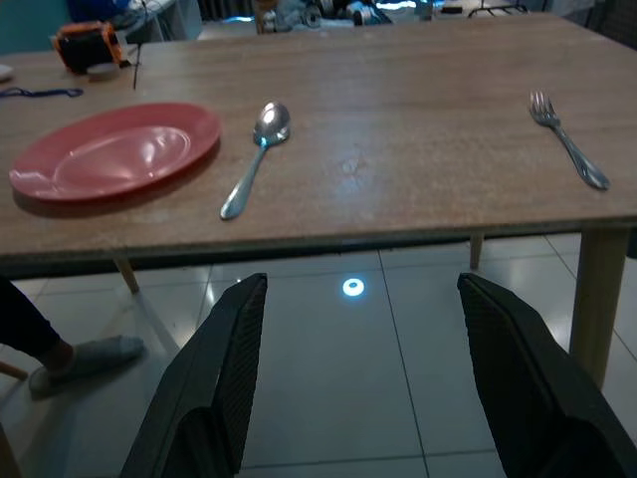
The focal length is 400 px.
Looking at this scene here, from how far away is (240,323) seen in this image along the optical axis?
0.270 ft

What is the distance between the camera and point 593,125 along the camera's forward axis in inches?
15.10

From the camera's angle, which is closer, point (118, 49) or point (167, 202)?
point (167, 202)

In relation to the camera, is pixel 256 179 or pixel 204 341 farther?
pixel 256 179

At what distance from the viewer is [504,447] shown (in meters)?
0.076

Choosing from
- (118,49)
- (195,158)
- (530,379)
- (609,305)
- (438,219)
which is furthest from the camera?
(118,49)

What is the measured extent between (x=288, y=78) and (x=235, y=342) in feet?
1.788

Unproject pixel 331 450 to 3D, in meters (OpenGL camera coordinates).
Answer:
(0.031, -0.452, -0.855)

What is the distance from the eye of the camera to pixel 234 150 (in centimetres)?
39.8

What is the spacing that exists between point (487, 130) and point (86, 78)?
23.91 inches

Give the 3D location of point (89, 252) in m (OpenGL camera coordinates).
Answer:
(-0.166, -0.011, -0.294)

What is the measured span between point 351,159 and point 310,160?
38mm

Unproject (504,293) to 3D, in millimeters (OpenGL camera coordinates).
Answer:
(44, -13, -96)

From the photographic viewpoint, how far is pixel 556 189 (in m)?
0.306

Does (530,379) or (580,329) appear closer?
(530,379)

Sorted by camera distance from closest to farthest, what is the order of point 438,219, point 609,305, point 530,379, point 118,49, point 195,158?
point 530,379 < point 438,219 < point 195,158 < point 609,305 < point 118,49

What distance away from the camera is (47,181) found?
37.0 centimetres

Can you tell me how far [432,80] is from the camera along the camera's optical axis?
20.38 inches

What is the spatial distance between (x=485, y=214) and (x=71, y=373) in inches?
42.03

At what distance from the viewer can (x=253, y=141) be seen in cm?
41.2

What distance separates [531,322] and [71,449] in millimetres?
1103

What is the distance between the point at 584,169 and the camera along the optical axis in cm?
32.1

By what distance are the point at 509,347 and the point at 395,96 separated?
0.448 metres
